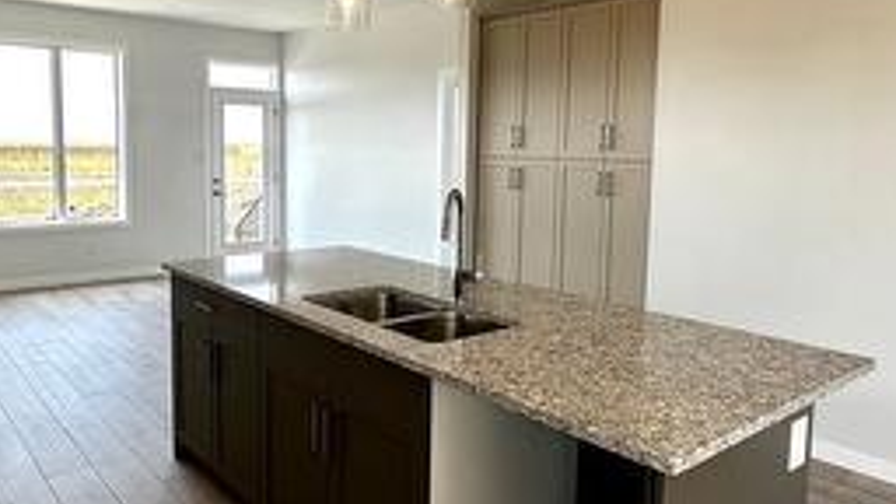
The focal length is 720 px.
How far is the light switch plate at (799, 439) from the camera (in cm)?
166.8
